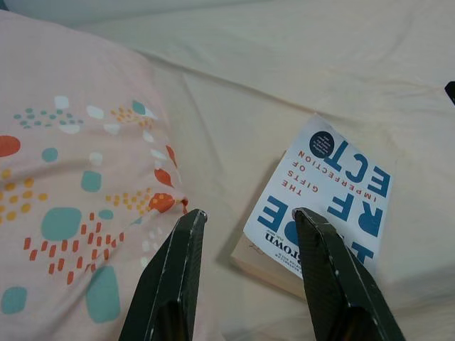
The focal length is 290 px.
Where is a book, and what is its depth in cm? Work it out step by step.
Position in the image: (323, 174)
Edge pixels: (267, 185), (380, 248)
Size in the image = √((380 - 267)² + (248 - 185)²) = 129 px
Real size ≈ 14.5 cm
Depth = focal length × real size / size in the image = 290 × 14.5 / 129 = 32.6 cm
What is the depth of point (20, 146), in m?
0.252
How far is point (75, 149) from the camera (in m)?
0.272
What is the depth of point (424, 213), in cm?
35.8
